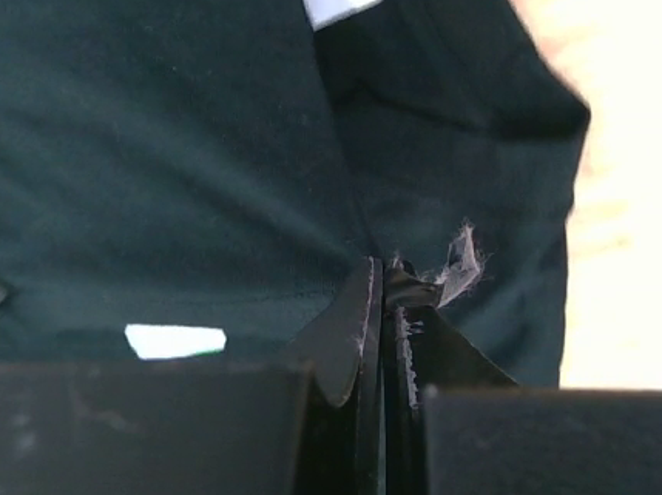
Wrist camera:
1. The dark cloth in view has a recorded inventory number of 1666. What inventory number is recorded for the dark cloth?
The recorded inventory number of the dark cloth is 1666.
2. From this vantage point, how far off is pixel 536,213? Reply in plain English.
19.4 cm or so.
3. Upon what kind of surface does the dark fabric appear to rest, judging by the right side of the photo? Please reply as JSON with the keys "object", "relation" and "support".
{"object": "dark fabric", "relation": "on", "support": "pale surface"}
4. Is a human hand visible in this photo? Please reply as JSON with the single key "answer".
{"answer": "no"}
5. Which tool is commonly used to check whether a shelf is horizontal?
A spirit level
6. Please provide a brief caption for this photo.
Worn gripper fingers over dark fabric
